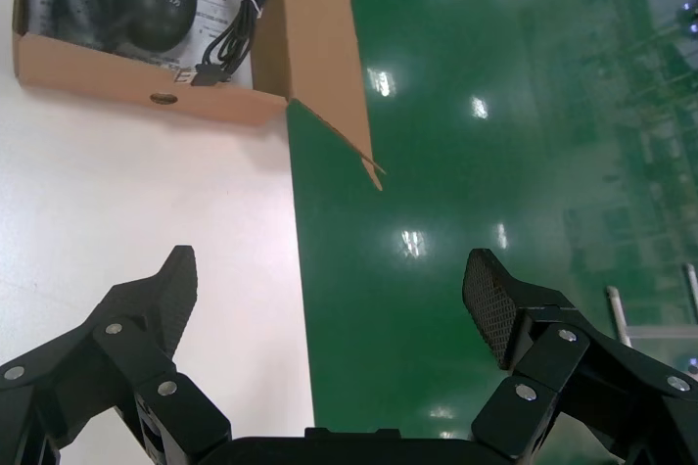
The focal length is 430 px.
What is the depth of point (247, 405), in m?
0.309
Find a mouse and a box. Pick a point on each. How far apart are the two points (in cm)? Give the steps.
Mouse: pixel (153, 26), depth ≈ 29.4 cm
Box: pixel (305, 48), depth ≈ 34.4 cm
Difference across the image ≈ 10.6 cm
Depth difference = 34.4 − 29.4 = 5.0 cm
Distance = √(difference across the image² + depth difference²) = √(10.6² + 5.0²) = 11.7 cm
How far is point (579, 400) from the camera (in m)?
0.101
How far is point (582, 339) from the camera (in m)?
0.100
